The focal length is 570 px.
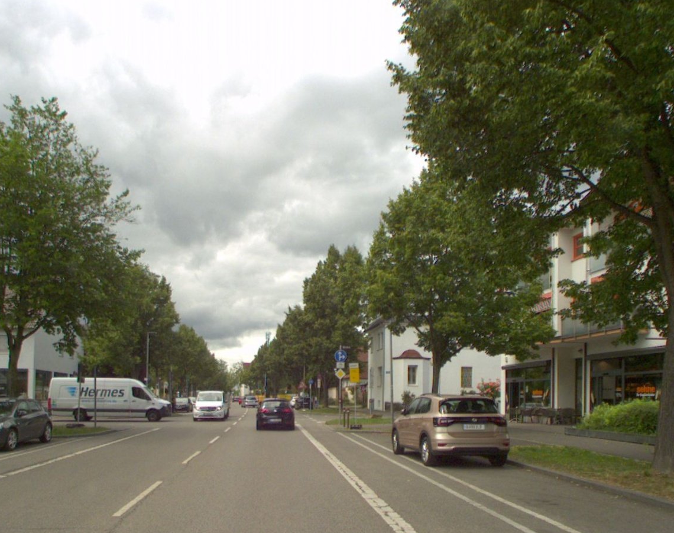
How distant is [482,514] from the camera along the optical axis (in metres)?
6.99

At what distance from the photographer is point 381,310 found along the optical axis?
2465 centimetres

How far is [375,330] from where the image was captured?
53528mm

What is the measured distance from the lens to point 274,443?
17265 millimetres

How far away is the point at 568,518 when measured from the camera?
6.93 m

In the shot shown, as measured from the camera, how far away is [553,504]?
7885 millimetres

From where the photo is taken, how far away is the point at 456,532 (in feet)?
20.0

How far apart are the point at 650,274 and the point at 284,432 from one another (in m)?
15.2

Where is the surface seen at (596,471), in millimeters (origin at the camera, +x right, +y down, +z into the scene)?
(4806, 3789, 10806)

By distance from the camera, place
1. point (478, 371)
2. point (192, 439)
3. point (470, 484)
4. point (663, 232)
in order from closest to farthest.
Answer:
point (470, 484) → point (663, 232) → point (192, 439) → point (478, 371)

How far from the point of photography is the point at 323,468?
11.4m

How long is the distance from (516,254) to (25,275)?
1626 centimetres

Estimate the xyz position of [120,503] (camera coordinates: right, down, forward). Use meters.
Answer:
(-3.06, 3.24, 7.32)

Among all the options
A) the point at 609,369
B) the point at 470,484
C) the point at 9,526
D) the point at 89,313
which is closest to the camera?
the point at 9,526

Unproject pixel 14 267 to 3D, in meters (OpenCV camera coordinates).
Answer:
(-10.67, -0.03, 18.19)

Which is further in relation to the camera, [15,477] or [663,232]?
[663,232]

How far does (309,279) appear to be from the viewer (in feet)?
169

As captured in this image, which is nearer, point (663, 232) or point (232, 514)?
point (232, 514)

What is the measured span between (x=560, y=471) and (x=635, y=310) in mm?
4421

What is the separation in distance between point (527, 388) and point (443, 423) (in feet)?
68.4

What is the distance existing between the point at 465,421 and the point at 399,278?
40.1 ft

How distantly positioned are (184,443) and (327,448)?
4.82 m
